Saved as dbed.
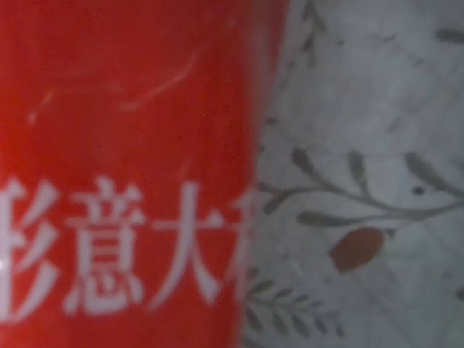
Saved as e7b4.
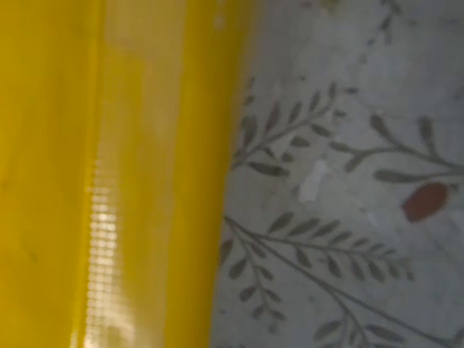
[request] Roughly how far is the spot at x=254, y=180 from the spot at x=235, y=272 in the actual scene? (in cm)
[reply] 2.2 cm
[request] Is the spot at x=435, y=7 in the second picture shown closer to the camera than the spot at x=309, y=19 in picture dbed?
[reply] Nope
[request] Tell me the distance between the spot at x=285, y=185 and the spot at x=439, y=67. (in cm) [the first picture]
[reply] 3.4 cm
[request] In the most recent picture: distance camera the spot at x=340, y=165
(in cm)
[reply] 11.5 cm
